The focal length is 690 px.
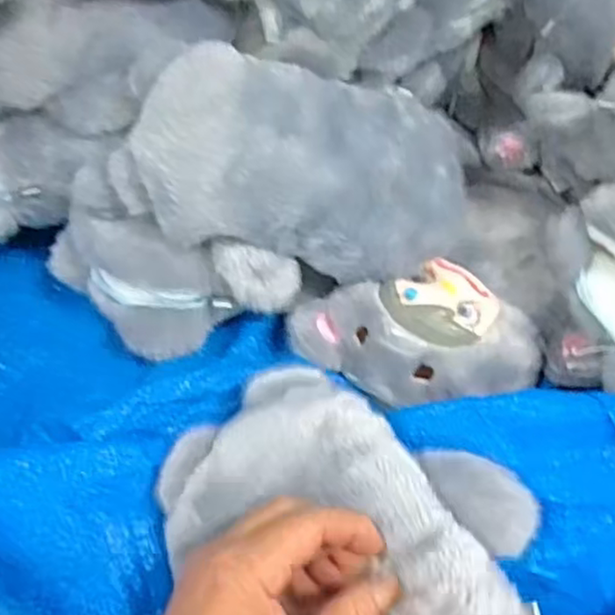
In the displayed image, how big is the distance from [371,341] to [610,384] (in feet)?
0.388

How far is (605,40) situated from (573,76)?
2.6 cm

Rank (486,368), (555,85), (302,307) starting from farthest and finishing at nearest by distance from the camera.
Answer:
(555,85) → (302,307) → (486,368)

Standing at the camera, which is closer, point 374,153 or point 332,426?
point 332,426

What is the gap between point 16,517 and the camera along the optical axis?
0.308m

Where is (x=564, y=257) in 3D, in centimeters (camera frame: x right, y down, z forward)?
(13.5, -2.6, 35.9)

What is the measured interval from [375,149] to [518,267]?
0.361 ft

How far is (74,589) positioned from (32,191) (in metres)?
0.220

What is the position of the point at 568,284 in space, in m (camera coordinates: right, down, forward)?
(0.138, -0.012, 0.360)

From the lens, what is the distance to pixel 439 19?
0.416 meters

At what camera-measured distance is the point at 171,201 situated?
349 millimetres

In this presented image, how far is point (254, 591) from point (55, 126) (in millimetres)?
275

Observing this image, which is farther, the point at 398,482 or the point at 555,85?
the point at 555,85

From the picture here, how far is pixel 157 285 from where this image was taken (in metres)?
0.370

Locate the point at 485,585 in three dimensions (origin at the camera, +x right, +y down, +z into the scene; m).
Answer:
(0.070, 0.109, 0.269)

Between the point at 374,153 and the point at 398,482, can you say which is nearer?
the point at 398,482

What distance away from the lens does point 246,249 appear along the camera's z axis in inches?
14.26

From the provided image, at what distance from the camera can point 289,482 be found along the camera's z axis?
312 mm

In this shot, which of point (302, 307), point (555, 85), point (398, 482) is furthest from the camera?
point (555, 85)

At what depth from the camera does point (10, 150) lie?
1.303 feet

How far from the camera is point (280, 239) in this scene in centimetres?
35.7

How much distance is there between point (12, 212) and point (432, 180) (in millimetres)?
245

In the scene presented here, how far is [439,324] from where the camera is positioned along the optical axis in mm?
359
